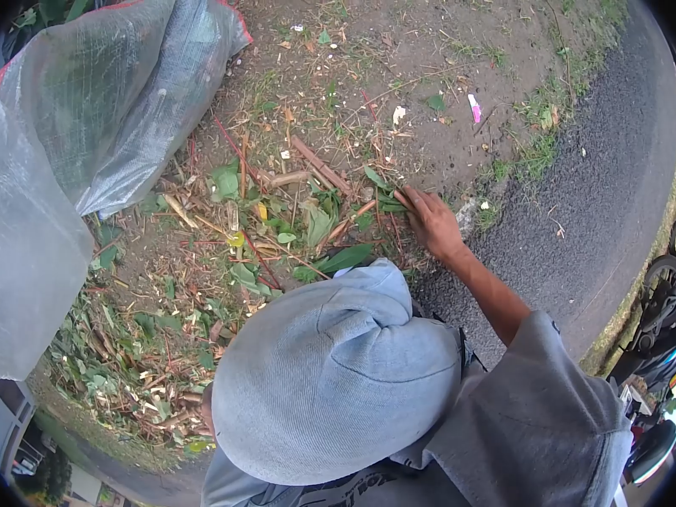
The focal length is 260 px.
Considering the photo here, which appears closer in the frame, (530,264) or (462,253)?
(462,253)

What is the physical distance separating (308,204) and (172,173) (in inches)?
11.63

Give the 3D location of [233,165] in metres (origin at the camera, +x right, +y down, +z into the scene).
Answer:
(-0.192, -0.163, 0.433)

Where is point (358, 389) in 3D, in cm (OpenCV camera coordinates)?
(1.1, 7.3, 12.7)

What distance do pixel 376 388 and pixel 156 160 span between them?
1.385 feet

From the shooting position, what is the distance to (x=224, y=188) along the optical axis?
17.24 inches

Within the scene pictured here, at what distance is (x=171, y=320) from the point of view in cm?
54.4

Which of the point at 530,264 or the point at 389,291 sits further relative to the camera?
the point at 530,264

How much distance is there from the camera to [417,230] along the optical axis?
0.476 metres

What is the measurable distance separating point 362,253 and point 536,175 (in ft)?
1.579

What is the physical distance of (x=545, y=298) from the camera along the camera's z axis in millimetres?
604

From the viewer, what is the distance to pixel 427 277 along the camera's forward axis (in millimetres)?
566

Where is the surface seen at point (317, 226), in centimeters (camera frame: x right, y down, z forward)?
(-3.6, -4.7, 45.8)

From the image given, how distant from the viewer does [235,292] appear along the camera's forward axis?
0.549 meters

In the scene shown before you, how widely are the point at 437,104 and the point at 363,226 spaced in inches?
11.79

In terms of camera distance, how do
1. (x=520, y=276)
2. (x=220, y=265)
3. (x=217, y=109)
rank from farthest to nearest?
(x=520, y=276) → (x=220, y=265) → (x=217, y=109)

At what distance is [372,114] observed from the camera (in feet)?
1.430

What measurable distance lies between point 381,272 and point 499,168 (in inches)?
14.17

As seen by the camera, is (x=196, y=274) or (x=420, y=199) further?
(x=196, y=274)

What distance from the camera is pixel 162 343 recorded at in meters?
0.584

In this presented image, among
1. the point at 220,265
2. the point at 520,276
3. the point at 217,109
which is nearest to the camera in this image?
the point at 217,109

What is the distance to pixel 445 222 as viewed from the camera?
424 mm

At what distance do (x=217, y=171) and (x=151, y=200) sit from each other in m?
0.171
